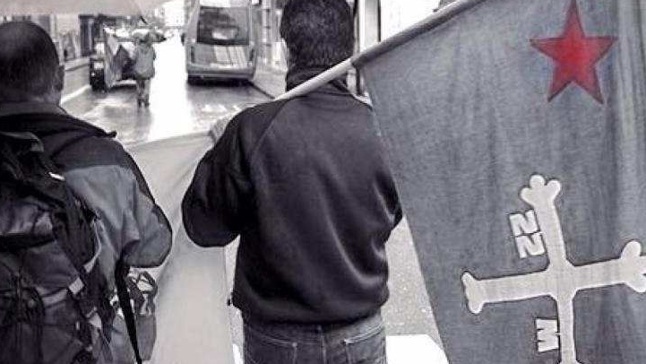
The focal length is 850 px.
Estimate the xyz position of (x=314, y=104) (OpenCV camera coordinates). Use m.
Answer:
(-0.02, -0.22, 2.38)

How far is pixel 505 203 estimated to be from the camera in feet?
6.43

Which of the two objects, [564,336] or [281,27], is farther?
[281,27]

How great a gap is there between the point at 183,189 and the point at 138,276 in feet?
1.45

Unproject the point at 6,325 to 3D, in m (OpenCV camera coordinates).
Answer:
(-0.73, 0.33, 1.99)

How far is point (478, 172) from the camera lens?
1.97 metres

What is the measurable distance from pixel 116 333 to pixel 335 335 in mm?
613

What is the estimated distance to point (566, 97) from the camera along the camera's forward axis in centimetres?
192

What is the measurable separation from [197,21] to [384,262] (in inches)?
1052

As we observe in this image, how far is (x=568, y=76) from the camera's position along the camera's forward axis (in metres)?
1.91

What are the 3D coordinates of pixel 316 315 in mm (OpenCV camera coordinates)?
(-17, 374, 2401)

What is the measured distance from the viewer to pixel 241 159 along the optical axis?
2330 mm

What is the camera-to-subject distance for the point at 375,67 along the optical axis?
2.02 m

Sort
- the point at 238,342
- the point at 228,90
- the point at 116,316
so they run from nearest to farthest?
the point at 116,316, the point at 238,342, the point at 228,90

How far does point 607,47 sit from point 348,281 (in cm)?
97

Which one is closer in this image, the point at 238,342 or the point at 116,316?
the point at 116,316

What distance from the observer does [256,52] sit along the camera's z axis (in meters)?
30.1

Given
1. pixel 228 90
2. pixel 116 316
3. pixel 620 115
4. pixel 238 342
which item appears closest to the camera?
pixel 620 115

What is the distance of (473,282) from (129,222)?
886 millimetres

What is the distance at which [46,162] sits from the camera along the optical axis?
2.03 meters

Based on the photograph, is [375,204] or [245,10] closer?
[375,204]

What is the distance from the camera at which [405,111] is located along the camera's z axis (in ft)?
6.59

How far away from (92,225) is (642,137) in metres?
1.32
